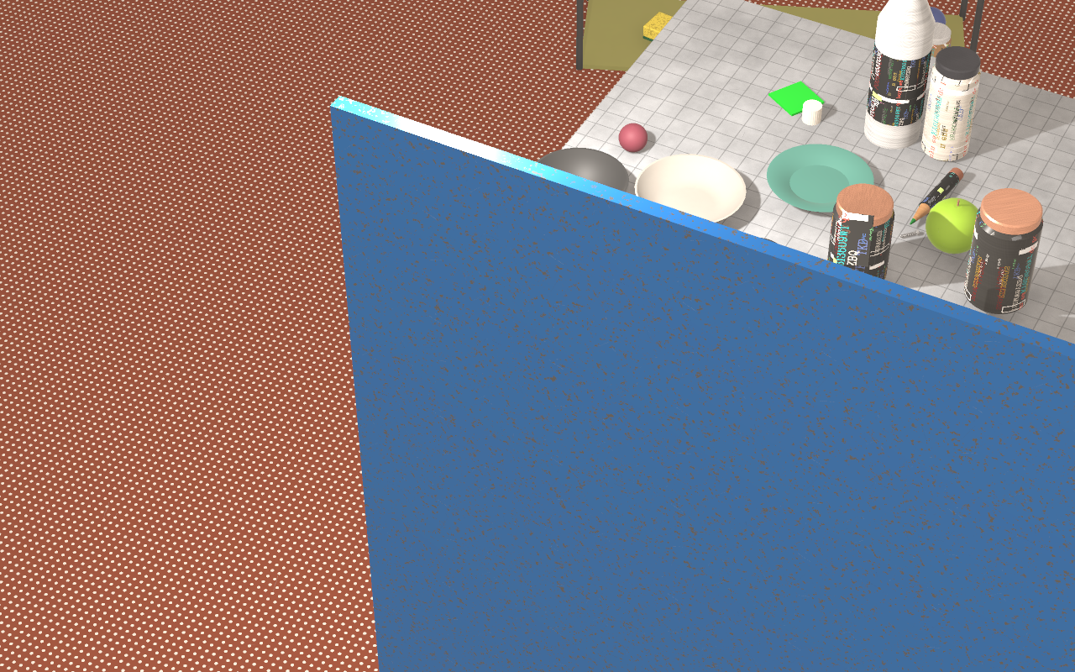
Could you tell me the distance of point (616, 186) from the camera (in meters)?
2.953

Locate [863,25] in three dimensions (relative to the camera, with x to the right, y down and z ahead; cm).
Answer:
(69.9, -66.5, 475.3)

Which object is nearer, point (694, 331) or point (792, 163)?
point (694, 331)

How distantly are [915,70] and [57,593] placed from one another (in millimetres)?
1654

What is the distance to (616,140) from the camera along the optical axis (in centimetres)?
305.3

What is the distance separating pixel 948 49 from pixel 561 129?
5.410ft

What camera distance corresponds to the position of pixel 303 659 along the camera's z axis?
353.6cm

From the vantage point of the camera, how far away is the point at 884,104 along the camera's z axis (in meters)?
2.991

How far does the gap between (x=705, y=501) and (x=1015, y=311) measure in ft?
1.755

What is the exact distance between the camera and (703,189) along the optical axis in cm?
297.0

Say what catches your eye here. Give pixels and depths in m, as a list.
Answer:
- bowl [693,186]: 2.976 m
- jar [1004,251]: 2.718 m

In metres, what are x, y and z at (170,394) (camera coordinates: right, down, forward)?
(-0.657, 0.104, 3.970)

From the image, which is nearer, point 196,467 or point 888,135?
point 888,135

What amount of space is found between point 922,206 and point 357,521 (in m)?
1.254

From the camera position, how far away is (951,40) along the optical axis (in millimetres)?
4586

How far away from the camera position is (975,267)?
9.071 ft

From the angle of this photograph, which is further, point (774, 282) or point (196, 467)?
point (196, 467)

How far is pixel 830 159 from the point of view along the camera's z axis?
9.866ft
